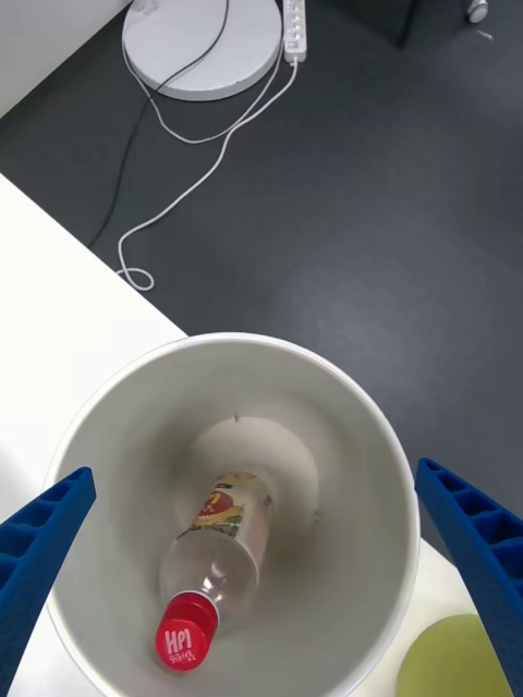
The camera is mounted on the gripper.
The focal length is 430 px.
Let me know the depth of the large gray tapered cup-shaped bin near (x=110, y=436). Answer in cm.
Its depth is about 28.7cm.

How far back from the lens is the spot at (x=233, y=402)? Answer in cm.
Depth: 42.1cm.

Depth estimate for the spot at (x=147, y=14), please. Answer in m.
1.561m, roughly.

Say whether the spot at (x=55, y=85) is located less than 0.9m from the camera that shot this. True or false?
False

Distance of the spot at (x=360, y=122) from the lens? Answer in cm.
The spot at (x=360, y=122) sits about 145.7cm away.

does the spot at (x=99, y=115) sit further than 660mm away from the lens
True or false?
True

